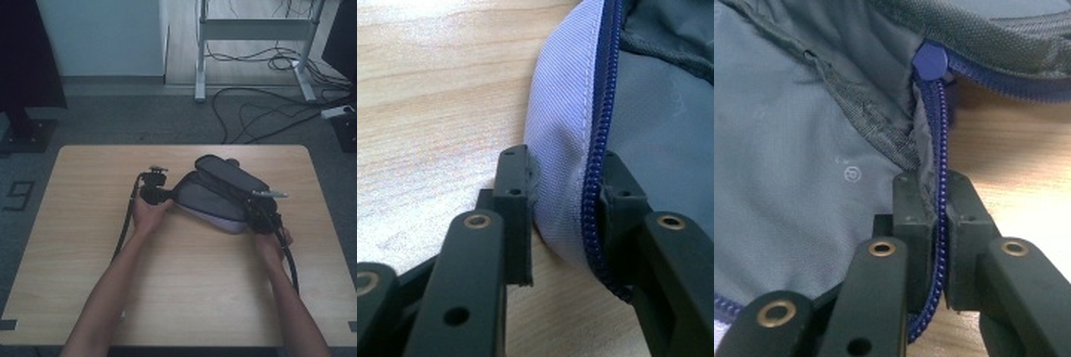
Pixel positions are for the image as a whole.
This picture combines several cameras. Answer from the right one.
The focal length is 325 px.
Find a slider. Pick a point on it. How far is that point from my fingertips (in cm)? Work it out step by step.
Where the fingertips would meet: pixel (926, 197), depth: about 11.2 cm
Slider: pixel (929, 61), depth: about 9.3 cm
Ahead = object depth - fingertip depth = 9.3 - 11.2 = -1.9 cm
Right of the fingertips: about -0.1 cm
Down from the fingertips: about -4.0 cm
Straight-line distance = sqrt(ahead^2 + right^2 + down^2) = sqrt((-1.9)^2 + (-0.1)^2 + (-4.0)^2) = 4.4 cm
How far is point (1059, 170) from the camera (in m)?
0.127
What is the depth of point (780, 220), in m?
0.109
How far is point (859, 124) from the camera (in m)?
0.130
